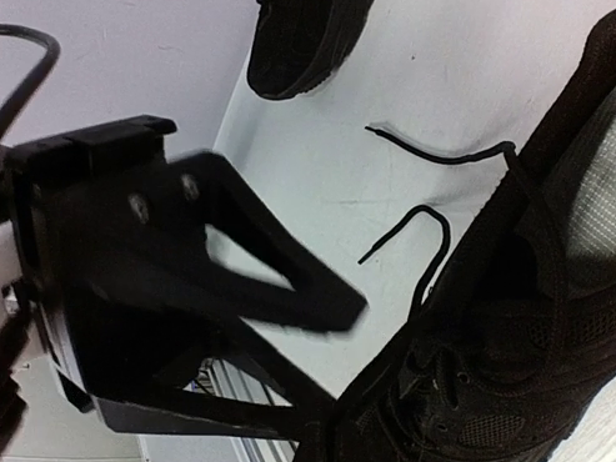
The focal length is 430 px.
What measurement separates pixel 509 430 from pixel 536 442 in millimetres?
19

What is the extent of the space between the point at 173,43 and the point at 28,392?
4.454 ft

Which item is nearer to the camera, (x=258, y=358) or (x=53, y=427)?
(x=258, y=358)

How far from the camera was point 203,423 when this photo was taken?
0.395 feet

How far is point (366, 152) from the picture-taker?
32.7 centimetres

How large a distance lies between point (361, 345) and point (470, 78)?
0.200 metres

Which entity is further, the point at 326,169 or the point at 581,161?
the point at 326,169

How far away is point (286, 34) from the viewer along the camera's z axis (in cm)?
35.5

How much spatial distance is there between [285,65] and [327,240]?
16.0cm

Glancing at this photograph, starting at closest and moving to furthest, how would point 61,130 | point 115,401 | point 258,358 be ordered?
point 115,401 < point 258,358 < point 61,130

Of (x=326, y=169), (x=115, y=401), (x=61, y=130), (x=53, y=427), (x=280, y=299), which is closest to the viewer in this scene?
(x=280, y=299)

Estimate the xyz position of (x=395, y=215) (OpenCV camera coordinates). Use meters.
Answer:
(0.060, -0.011, 0.292)

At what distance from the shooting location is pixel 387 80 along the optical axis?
31.5cm

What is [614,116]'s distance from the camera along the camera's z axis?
126mm

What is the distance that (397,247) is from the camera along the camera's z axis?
287 mm

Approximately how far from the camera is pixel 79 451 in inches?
57.12

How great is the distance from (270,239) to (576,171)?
0.384 feet

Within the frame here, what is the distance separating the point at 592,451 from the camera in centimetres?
15.4

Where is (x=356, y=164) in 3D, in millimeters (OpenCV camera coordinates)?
(38, -53, 337)

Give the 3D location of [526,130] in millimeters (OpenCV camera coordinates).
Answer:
(120, -55, 211)

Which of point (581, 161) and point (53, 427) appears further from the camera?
point (53, 427)

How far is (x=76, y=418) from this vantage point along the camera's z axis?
138.4 centimetres

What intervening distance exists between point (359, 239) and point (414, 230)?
0.056 meters
